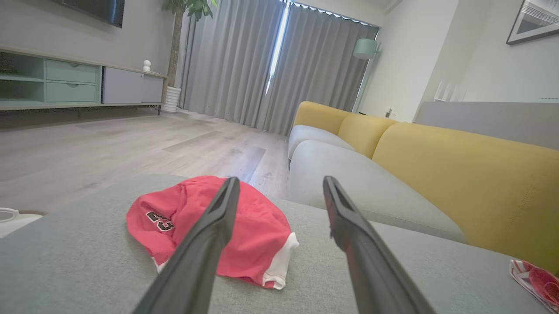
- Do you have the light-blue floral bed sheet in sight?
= Nope
- Between the spot at pixel column 320, row 35 and the garment at column 257, row 227, which is nearer the lens?
= garment at column 257, row 227
